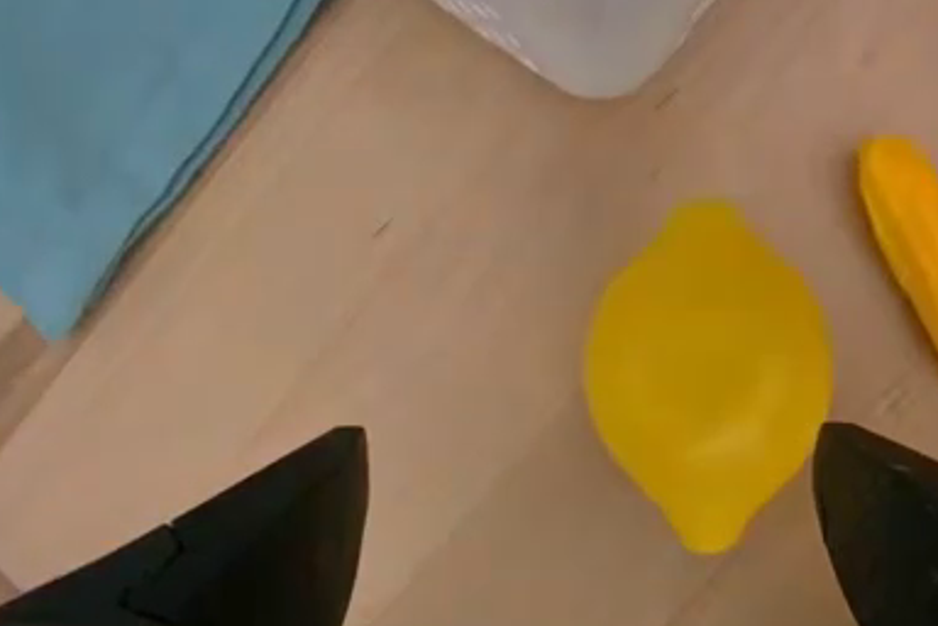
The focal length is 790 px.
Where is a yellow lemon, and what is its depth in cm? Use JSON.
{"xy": [704, 355], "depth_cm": 12.8}
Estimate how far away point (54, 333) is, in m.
0.18
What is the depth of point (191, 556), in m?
0.07
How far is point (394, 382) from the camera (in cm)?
17.1
